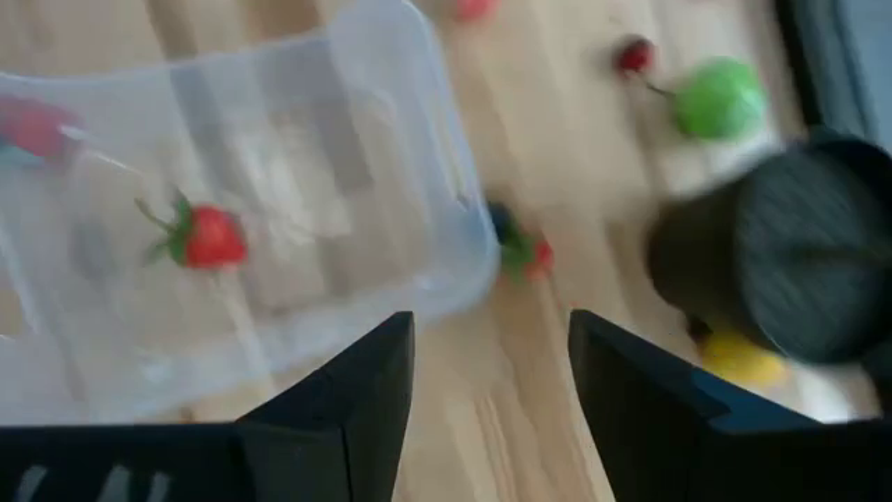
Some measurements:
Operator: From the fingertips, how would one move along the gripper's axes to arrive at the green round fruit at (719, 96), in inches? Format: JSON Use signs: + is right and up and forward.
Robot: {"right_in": 6.2, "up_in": 1.9, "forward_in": 8.1}
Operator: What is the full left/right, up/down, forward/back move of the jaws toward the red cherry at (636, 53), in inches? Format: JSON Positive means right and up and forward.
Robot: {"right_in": 4.3, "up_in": 2.9, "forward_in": 9.2}
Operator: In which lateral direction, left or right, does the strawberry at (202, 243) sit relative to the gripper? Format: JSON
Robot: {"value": "left"}
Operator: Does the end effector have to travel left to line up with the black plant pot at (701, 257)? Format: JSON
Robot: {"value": false}
